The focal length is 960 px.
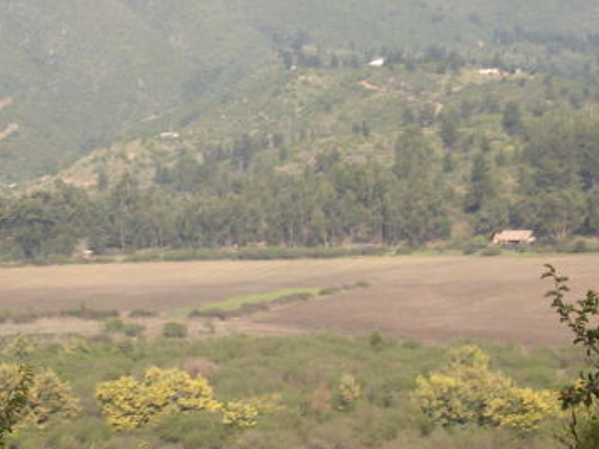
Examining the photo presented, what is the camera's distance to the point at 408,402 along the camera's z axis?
174 feet

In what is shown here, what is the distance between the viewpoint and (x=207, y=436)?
161 ft

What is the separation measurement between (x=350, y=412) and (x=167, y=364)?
1819 centimetres

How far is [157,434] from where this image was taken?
165 ft

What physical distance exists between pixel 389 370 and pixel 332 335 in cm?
1723

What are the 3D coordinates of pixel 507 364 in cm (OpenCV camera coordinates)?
(1346, 912, 6410)

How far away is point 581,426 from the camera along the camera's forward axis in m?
24.3

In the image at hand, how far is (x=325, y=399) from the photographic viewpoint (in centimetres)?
5394

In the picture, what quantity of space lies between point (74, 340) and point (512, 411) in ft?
134

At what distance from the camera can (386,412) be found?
168 ft

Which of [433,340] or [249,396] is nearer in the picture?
[249,396]

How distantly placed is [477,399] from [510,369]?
1212cm

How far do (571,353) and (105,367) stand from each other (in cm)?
3180

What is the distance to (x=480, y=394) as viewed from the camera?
50.9m

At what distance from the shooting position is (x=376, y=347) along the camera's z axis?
73251 millimetres

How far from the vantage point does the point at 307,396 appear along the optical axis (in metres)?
55.4

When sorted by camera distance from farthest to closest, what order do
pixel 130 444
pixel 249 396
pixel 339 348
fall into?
pixel 339 348
pixel 249 396
pixel 130 444

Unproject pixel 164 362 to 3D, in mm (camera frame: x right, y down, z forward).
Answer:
(-9491, 9686, 66859)

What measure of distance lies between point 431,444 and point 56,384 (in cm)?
2226

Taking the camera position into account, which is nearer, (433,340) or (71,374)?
(71,374)

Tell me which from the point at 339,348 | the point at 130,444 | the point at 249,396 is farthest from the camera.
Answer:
the point at 339,348

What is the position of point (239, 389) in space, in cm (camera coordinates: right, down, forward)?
(-366, 1007, 5858)
